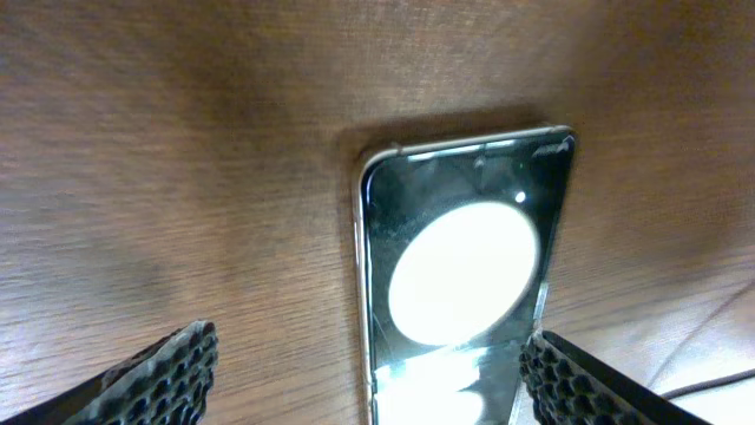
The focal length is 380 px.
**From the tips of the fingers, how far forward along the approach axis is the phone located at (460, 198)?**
3.1 cm along the approach axis.

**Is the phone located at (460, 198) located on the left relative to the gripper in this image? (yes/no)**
no

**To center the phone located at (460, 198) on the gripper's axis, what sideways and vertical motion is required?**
It's 2.5 cm to the right and 2.7 cm up in the gripper's frame.

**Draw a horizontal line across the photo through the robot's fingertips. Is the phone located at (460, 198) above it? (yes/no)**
Yes.

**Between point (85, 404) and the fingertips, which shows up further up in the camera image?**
The fingertips are further up in the camera image.

